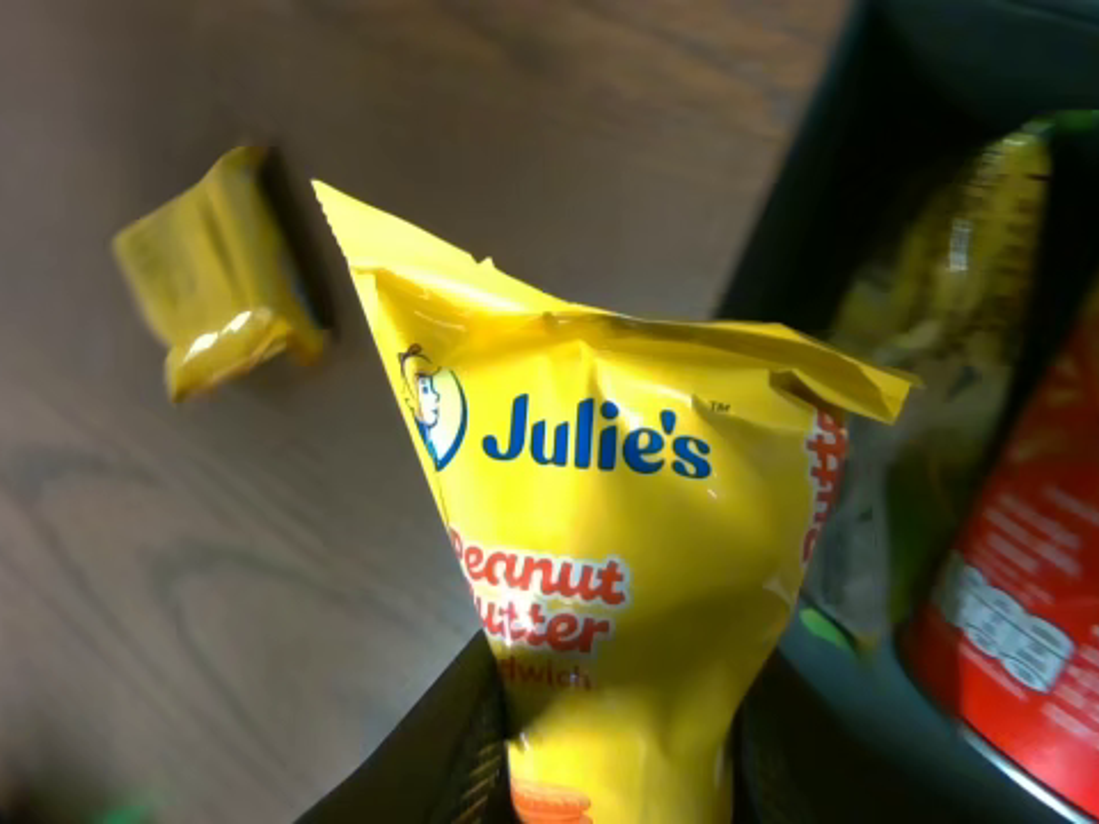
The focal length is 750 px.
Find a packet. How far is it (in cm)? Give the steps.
Position in the image: (207, 264)
Opposite edges: (187, 193), (244, 369)
Span in pixels = √((244 - 187)² + (369 - 193)²) = 185 px
Actual span ≈ 5.9 cm
Distance from the camera = focal length · actual span / span in pixels = 750 · 5.9 / 185 = 23.9 cm
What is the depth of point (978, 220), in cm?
13.4
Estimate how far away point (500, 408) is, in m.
0.076
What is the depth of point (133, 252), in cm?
24.5
